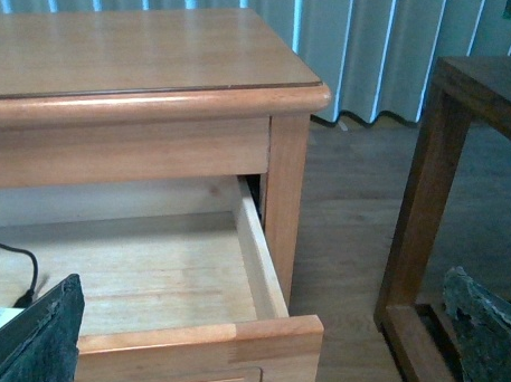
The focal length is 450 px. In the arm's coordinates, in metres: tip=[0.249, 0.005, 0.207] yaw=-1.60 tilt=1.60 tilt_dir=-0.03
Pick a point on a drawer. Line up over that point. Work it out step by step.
Drawer: pixel (249, 238)
Where the gripper would land: below the picture
Gap right in the picture ≈ 0.015 m
Gap up in the picture ≈ 0.275 m
Picture right, in the arm's axes = (cos(yaw), sin(yaw)) = (cos(-1.60), sin(-1.60)) = (-0.029, -1.000)
Picture up, in the arm's axes = (-sin(yaw), cos(yaw)) = (1.000, -0.029)
Move = gap right * picture right + gap up * picture up = 0.015 * (-0.029, -1.000) + 0.275 * (1.000, -0.029) = (0.275, -0.023) m
Goal = tip + move = (0.249, 0.005) + (0.275, -0.023) = (0.524, -0.018) m
Distance to move = sqrt(0.275^2 + (-0.023)^2) = 0.276 m
Lined up before the move (within 0.02 m)? 0.276 >= 0.02, so no
